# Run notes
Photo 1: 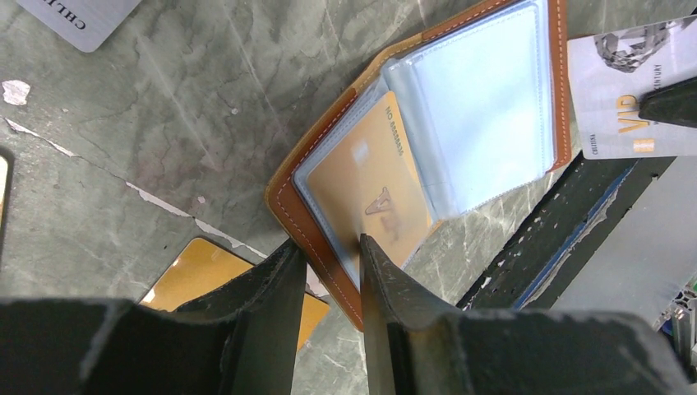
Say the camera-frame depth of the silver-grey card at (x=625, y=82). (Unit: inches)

6.2 inches

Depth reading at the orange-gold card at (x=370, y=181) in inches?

5.8 inches

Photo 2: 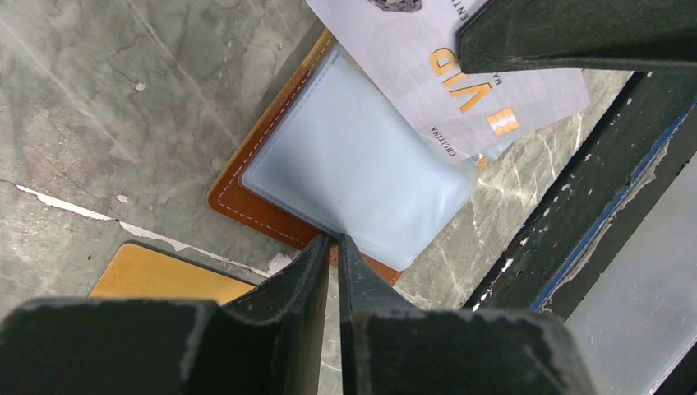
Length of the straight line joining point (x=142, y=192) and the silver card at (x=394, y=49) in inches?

3.7 inches

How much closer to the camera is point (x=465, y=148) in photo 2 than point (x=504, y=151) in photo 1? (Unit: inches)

1.6 inches

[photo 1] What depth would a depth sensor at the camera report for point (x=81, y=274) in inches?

5.0 inches

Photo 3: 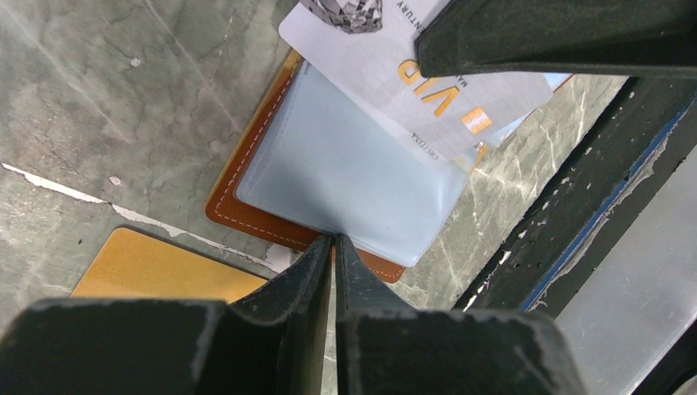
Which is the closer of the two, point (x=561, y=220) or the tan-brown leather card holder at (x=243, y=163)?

the tan-brown leather card holder at (x=243, y=163)

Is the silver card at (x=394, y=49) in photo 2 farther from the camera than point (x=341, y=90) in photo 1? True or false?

false

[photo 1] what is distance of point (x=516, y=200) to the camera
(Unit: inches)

9.5 inches

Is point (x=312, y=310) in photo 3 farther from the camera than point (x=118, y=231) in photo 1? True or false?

false

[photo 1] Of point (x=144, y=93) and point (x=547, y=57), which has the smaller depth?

point (x=144, y=93)

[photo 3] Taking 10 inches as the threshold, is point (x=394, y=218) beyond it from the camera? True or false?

false

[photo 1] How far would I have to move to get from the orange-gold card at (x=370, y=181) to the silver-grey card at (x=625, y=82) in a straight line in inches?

4.9 inches

